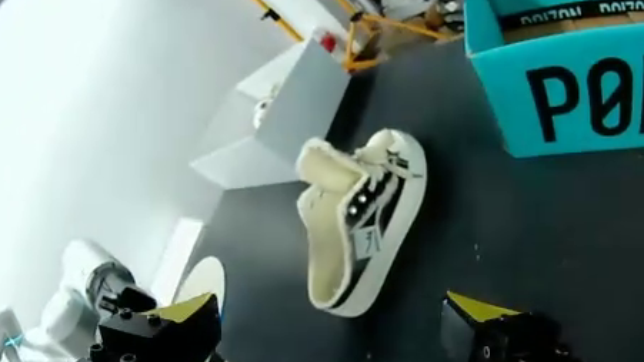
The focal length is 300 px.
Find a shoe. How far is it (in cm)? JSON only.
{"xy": [360, 204], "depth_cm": 33.4}
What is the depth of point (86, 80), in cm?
110.1
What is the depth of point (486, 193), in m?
0.319
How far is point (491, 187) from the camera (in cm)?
31.6
